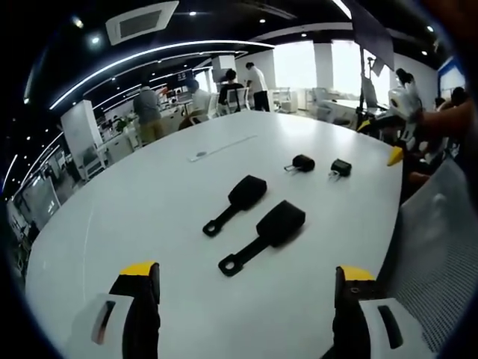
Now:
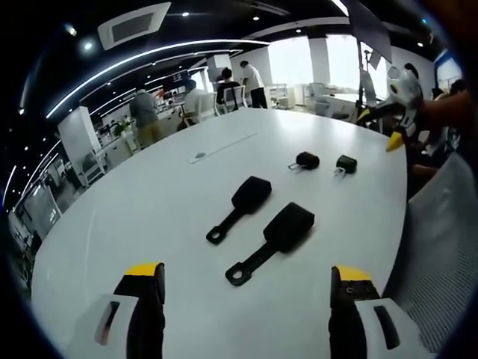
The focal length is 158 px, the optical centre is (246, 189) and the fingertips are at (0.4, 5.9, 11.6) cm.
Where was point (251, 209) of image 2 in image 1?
[246, 206]
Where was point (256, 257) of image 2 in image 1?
[248, 250]
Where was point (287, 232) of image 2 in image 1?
[279, 228]
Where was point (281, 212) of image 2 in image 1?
[273, 209]
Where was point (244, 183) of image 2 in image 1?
[241, 181]
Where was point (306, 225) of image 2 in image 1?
[297, 222]
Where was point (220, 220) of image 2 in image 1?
[216, 215]
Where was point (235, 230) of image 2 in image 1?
[230, 225]
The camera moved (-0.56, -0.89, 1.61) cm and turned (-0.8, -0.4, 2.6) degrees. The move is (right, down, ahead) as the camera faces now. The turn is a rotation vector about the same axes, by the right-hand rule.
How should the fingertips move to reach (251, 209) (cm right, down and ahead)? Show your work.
Match in image 1: (246, 206)
Lens distortion: small
With the camera's turn undone = (246, 206) rotated by (0.8, 0.4, -2.6) degrees = (248, 204)
Shift in y = 204 - 209 = -5 px, too small to triangulate
Depth ~ 29.1 cm
Right of the camera = (x - centre x) * depth / focal length = (251 - 246) * 29.1 / 158 = 0.9 cm
Down from the camera = (y - centre y) * depth / focal length = (209 - 189) * 29.1 / 158 = 3.7 cm
From the fingertips = (right, down, depth) - fingertips = (0.9, 3.7, 29.1) - (0.4, 5.9, 11.6) = (0.5, -2.2, 17.5) cm
Between the fingers? no
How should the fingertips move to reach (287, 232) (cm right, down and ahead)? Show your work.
Match in image 1: (279, 228)
Lens distortion: small
With the camera's turn undone = (279, 228) rotated by (0.8, 0.4, -2.6) degrees = (282, 224)
Shift in y = 224 - 232 = -8 px, too small to triangulate
Depth ~ 22.0 cm
Right of the camera ~ 6.0 cm
Down from the camera ~ 6.2 cm
From the fingertips = (right, down, depth) - fingertips = (6.0, 6.2, 22.0) - (0.4, 5.9, 11.6) = (5.6, 0.3, 10.4) cm
Between the fingers? no
